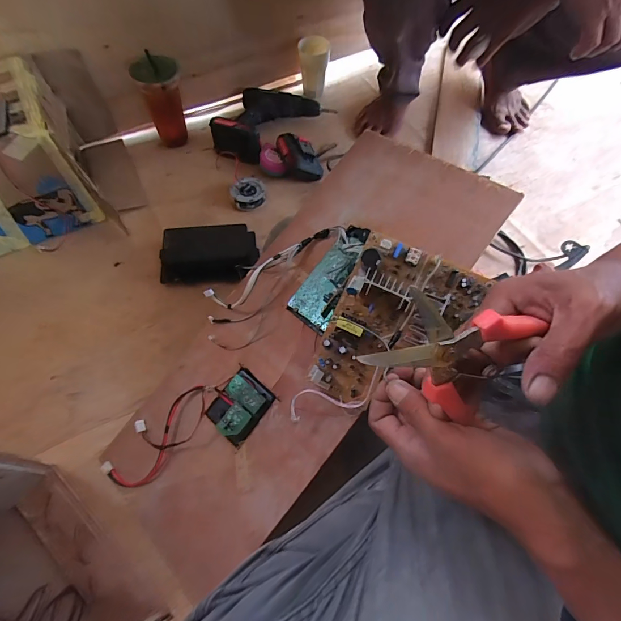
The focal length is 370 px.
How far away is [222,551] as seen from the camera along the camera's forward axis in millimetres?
412

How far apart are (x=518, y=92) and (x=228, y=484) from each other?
100.9cm

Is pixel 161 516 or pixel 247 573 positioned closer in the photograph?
pixel 247 573

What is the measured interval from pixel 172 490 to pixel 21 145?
21.48 inches

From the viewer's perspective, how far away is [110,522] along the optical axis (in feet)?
1.532

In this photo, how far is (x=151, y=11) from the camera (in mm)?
668

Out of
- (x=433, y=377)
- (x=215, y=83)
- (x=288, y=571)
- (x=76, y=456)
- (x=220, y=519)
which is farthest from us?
(x=215, y=83)

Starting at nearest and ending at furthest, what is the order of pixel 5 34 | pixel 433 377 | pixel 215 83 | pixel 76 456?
1. pixel 433 377
2. pixel 76 456
3. pixel 5 34
4. pixel 215 83

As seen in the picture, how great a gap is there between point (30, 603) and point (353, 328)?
18.90 inches

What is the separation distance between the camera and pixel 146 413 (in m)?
0.507

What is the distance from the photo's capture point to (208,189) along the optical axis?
0.754m

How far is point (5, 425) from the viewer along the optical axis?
0.532 meters

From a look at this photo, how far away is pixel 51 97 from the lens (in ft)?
2.179

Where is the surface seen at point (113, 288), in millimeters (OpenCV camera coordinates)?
(-351, -40, 651)

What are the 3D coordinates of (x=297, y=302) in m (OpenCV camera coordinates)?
(-0.017, -0.011, 0.486)

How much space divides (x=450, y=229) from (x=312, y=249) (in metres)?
0.183

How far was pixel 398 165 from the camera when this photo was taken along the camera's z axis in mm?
516

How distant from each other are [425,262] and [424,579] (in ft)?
1.000

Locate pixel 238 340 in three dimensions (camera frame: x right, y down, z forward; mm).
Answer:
(-99, 42, 504)

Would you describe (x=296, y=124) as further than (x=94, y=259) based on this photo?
Yes

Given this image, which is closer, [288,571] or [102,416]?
[288,571]

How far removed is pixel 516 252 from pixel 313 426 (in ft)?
1.722

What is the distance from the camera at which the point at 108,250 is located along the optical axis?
676 mm
